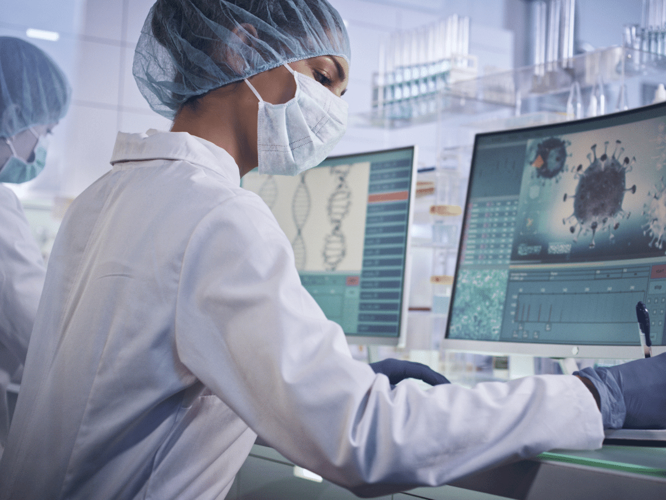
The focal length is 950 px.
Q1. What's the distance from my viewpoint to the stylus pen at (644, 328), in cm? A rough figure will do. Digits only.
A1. 113

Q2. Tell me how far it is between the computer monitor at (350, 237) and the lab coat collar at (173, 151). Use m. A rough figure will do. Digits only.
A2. 0.69

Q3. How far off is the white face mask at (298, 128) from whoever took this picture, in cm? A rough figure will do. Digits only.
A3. 119

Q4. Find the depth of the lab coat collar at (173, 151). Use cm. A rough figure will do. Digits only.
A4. 103

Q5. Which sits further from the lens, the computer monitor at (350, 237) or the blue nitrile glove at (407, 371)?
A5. computer monitor

